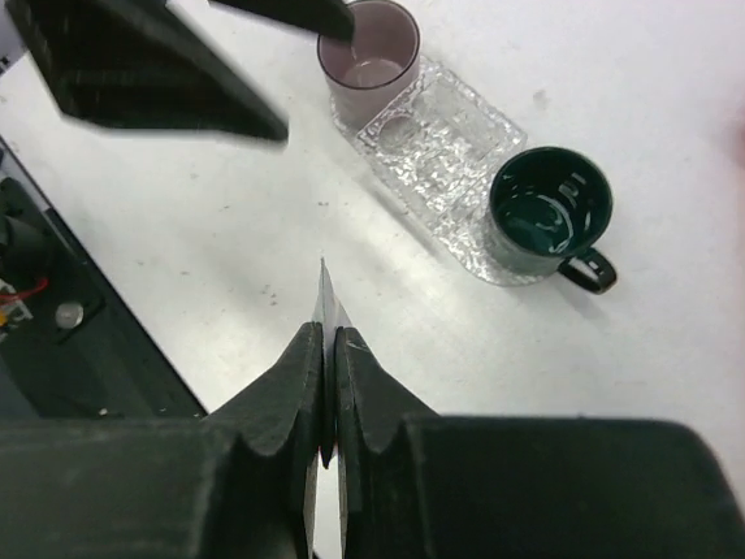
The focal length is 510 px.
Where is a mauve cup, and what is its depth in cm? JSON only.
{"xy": [368, 72], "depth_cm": 51.7}
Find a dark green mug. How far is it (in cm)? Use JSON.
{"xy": [550, 208], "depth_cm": 45.6}
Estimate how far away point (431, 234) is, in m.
0.484
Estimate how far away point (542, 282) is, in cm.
45.7
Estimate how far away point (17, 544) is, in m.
0.029
